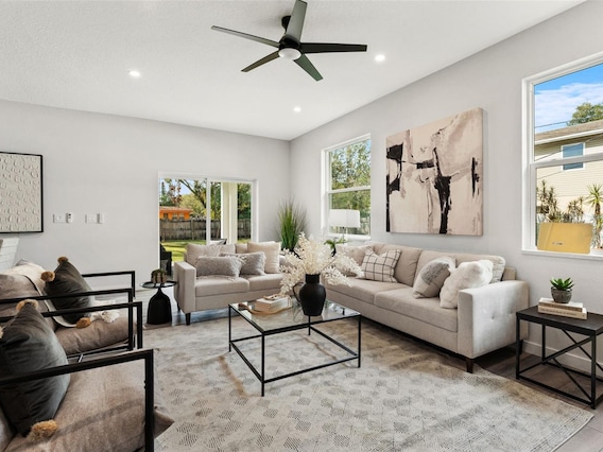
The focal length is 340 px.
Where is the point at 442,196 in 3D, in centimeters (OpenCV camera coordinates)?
(151, -31, 357)

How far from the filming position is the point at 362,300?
343 centimetres

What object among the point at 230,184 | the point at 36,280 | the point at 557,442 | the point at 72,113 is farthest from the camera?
the point at 230,184

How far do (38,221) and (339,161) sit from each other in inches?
175

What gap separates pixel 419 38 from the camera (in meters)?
2.99

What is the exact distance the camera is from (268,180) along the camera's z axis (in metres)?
6.62

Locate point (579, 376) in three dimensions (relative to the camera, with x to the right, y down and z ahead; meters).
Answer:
(2.03, 1.10, 2.39)

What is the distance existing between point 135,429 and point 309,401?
115 centimetres

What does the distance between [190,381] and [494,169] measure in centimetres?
314

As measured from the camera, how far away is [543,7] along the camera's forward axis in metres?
2.56

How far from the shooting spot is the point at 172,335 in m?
3.35

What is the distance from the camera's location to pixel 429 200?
3.72 meters

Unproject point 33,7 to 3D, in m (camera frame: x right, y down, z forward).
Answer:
(-2.05, -1.67, 2.63)

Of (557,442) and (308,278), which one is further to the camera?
(308,278)

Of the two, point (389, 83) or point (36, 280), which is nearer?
point (36, 280)

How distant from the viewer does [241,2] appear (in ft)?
8.38

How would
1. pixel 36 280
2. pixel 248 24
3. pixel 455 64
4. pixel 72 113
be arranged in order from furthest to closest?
pixel 72 113
pixel 455 64
pixel 248 24
pixel 36 280

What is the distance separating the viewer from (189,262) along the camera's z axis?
13.9ft

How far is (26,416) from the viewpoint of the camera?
3.86ft

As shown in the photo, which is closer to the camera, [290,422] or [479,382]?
[290,422]

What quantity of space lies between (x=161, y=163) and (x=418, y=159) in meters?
4.08

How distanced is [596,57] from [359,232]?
10.6ft

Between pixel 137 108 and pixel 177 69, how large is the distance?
5.49 feet
